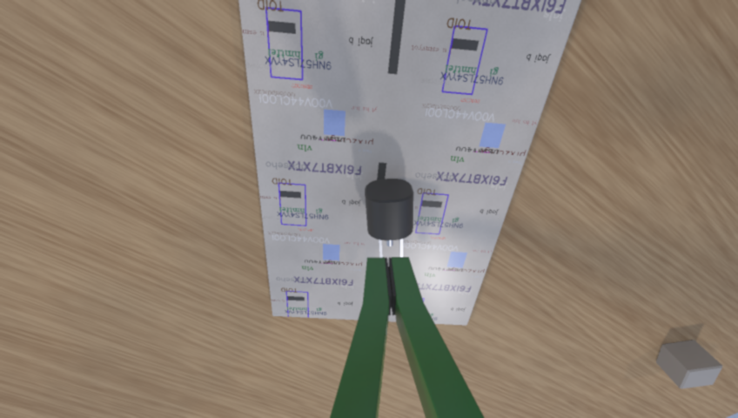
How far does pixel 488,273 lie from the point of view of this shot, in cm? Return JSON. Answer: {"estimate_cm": 23.5}
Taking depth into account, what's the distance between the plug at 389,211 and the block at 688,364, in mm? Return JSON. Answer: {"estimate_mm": 315}
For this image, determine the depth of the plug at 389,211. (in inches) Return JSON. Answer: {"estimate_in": 6.3}
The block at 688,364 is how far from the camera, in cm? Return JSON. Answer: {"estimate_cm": 26.0}
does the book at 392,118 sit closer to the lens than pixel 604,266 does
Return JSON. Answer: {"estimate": true}
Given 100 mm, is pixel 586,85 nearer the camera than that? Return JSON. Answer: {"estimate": false}
